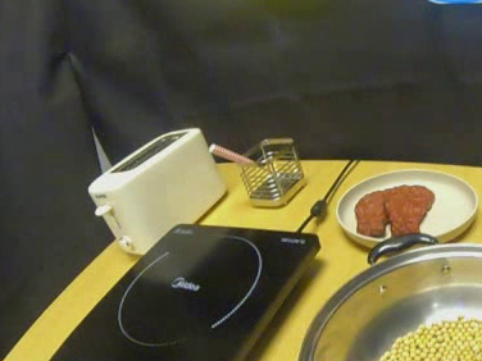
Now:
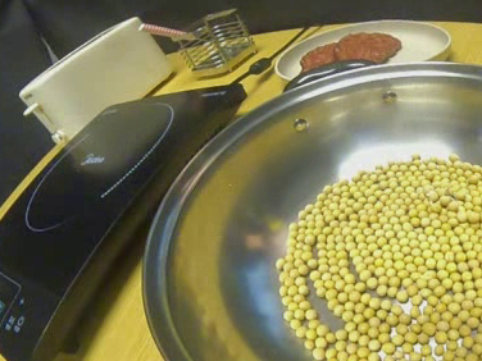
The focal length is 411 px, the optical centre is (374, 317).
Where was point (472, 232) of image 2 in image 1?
out of view
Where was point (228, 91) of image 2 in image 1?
[306, 240]
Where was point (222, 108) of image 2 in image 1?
[303, 256]
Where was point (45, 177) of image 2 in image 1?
[130, 286]
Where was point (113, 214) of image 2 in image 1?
[233, 348]
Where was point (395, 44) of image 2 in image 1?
[431, 197]
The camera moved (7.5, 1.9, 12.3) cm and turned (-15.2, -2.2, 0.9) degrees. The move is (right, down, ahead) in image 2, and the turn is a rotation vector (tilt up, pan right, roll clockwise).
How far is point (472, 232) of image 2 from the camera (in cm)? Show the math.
Same point in image 1: out of view, so can't triangulate
Depth ≈ 23.3 cm
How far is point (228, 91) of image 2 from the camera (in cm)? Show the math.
Same point in image 1: (306, 240)
Lens distortion: too large to triangulate
Depth ≈ 32.7 cm
